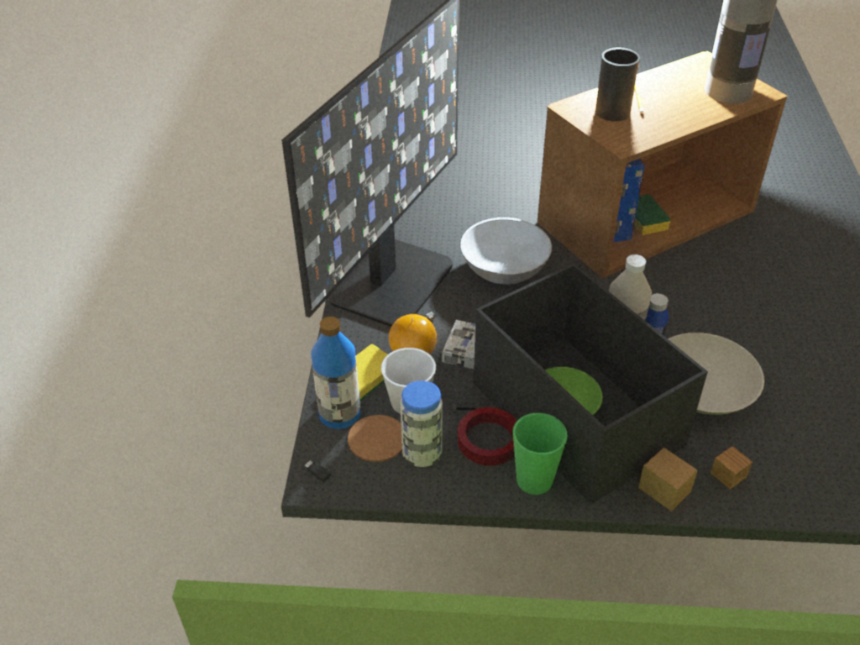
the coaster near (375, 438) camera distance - 1.5 m
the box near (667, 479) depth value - 1.3 m
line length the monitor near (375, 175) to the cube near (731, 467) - 0.7 m
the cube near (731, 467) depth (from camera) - 1.4 m
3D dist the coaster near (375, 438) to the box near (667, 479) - 0.5 m
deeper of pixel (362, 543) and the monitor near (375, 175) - pixel (362, 543)
